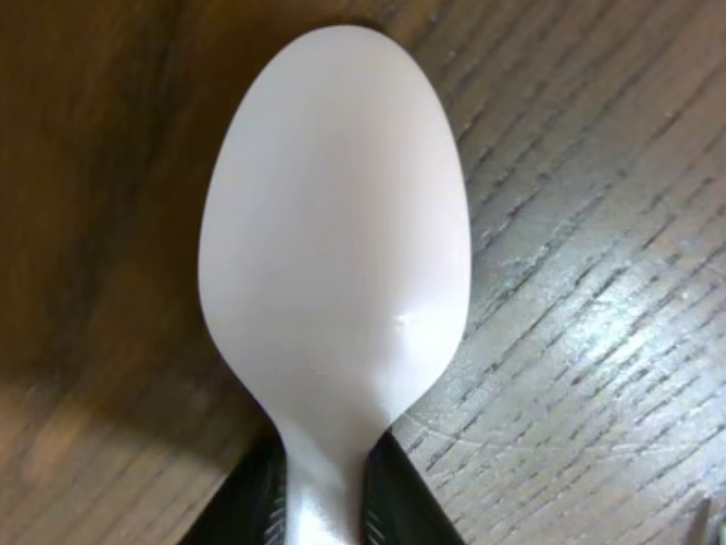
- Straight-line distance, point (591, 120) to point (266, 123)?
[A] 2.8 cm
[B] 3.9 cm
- [B]
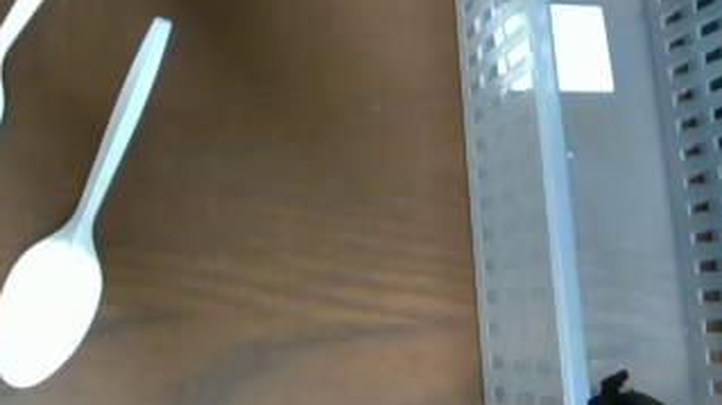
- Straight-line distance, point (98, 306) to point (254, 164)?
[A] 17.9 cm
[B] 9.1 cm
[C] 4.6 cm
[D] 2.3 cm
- [B]
